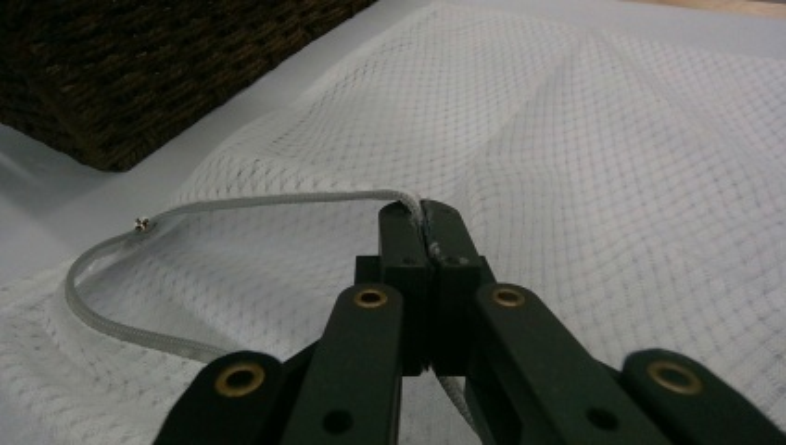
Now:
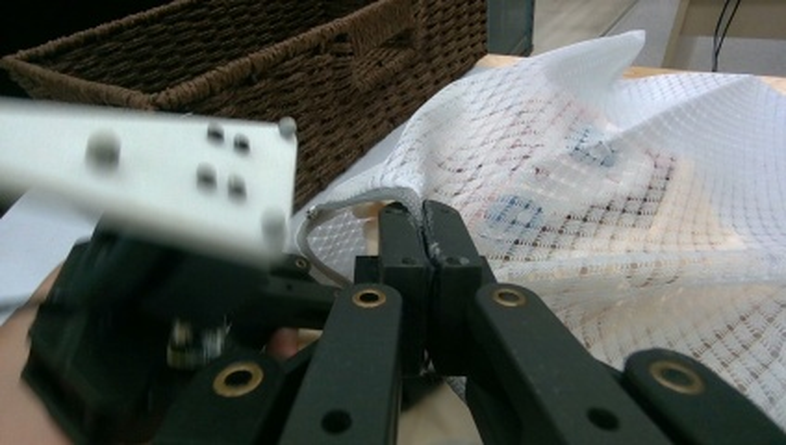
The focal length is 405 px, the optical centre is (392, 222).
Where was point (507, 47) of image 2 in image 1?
out of view
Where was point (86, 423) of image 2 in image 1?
out of view
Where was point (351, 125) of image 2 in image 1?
[254, 27]
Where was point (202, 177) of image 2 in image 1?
moved
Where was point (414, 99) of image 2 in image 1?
[334, 5]
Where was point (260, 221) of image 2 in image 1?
moved
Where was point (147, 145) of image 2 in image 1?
moved
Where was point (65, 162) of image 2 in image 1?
moved
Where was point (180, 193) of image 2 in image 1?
moved
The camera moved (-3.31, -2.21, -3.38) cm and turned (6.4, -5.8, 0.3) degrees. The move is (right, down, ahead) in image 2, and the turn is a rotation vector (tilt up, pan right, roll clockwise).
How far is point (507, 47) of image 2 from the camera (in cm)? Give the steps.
Match in image 1: out of view, so can't triangulate
Depth ≈ 174.3 cm
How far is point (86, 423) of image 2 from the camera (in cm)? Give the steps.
Match in image 1: out of view, so can't triangulate
Depth ≈ 9.2 cm
